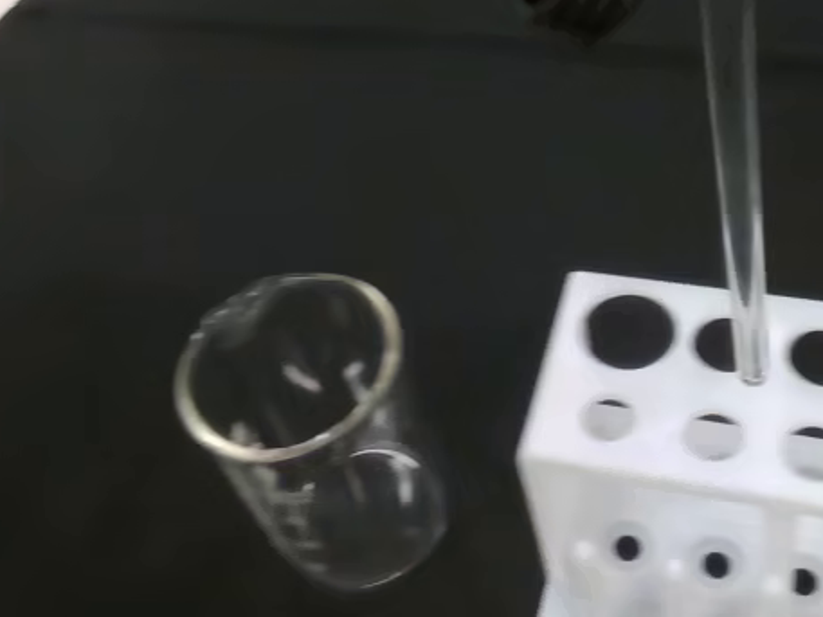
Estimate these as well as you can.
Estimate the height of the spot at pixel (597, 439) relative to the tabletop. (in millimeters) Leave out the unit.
87

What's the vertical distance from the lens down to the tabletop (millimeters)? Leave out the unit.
363

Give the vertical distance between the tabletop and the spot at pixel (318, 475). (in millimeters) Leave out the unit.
79

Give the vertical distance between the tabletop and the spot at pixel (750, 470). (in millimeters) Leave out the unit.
89

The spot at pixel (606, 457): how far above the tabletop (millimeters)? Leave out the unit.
89

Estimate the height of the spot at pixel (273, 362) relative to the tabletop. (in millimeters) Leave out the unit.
73

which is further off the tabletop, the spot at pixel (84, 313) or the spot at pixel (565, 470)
spot at pixel (565, 470)

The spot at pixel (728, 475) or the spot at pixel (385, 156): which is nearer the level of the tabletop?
spot at pixel (385, 156)

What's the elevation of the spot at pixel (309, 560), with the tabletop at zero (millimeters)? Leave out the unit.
23

